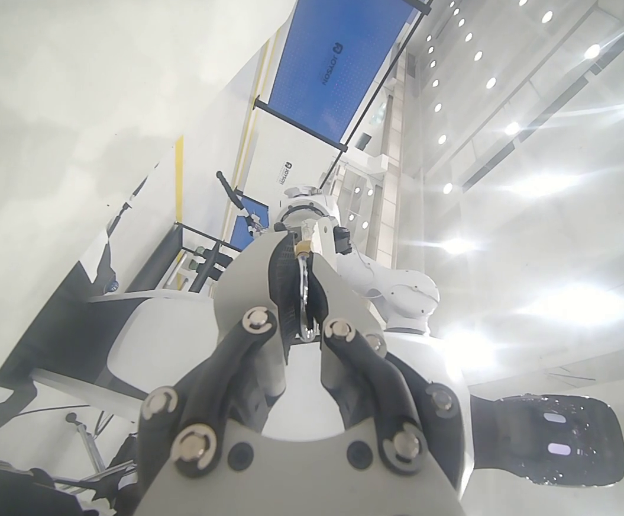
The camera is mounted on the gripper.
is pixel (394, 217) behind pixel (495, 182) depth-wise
yes
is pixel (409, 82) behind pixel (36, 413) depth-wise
yes
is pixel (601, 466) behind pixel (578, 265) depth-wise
no
